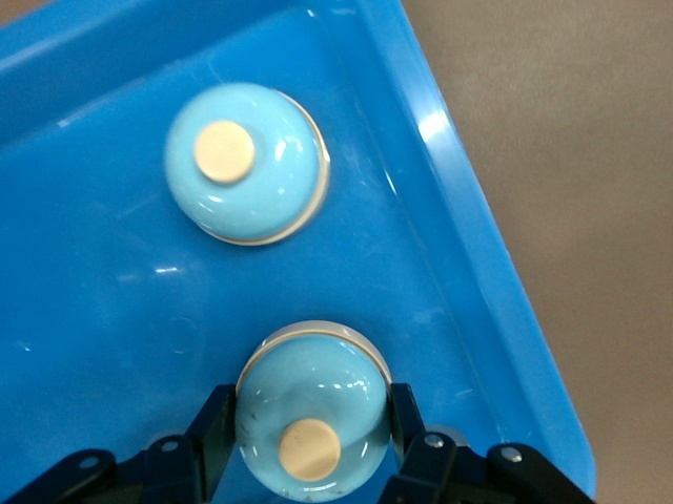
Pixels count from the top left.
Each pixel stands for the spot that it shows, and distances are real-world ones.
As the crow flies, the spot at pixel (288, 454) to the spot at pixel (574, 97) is 0.18 metres.
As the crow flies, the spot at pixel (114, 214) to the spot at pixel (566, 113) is 0.20 metres.
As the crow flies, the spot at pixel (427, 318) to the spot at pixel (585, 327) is 0.07 metres.
